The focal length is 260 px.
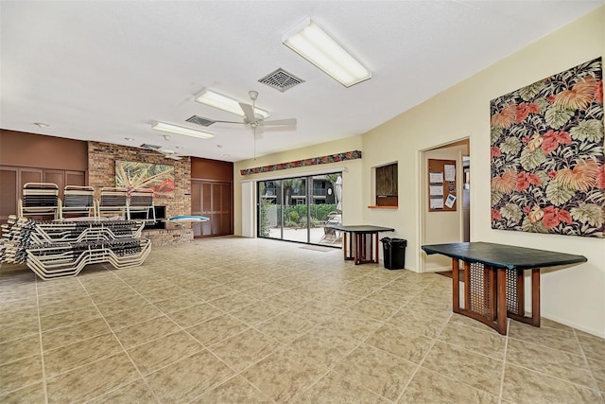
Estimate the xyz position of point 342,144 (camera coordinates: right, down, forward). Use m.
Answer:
(0.99, -1.42, 6.49)

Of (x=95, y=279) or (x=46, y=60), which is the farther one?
(x=95, y=279)

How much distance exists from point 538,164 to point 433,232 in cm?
223

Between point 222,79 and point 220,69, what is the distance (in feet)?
0.85

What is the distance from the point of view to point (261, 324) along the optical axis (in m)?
2.64

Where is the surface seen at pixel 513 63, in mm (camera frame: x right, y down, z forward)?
(2324, -1518, 2904)

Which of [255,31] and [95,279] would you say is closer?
[255,31]

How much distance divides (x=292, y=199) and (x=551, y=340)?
6.70m

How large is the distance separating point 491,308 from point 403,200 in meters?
2.50

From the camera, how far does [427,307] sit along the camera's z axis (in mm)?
3035

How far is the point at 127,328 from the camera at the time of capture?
2561 millimetres

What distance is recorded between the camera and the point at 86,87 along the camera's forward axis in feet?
12.2

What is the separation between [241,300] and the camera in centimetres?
330

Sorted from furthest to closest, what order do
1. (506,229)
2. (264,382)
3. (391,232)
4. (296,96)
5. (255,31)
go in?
(391,232) → (296,96) → (506,229) → (255,31) → (264,382)

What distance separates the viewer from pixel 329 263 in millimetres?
5293

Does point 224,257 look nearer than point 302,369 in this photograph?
No

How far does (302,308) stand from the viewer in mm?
3010

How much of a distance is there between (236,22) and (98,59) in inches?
71.2

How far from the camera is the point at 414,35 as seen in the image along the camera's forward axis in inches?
101

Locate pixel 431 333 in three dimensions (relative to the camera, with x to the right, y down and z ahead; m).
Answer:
(1.18, 1.20, 2.42)

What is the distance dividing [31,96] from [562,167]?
6913mm

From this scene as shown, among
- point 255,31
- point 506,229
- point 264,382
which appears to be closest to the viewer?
point 264,382

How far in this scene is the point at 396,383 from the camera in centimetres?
176
